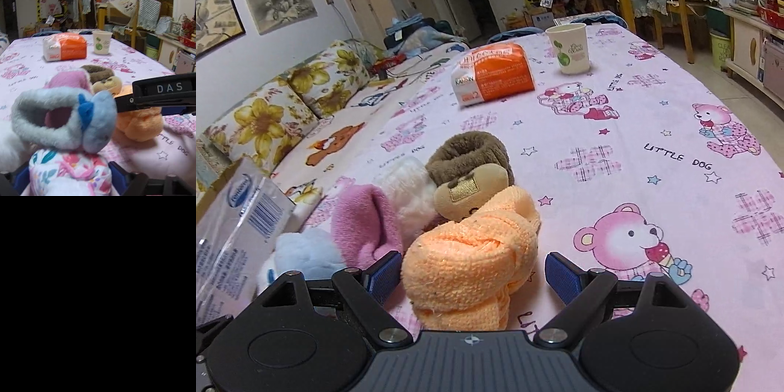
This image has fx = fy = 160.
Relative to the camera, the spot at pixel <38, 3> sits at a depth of 3083 mm.
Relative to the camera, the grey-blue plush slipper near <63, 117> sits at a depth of 123 mm.
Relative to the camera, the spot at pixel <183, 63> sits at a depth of 1334 mm.
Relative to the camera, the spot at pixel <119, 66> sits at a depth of 428 mm.
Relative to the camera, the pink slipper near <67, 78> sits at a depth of 173 mm.
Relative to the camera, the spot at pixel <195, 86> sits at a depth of 97 mm.
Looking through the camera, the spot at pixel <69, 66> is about 396 mm away.
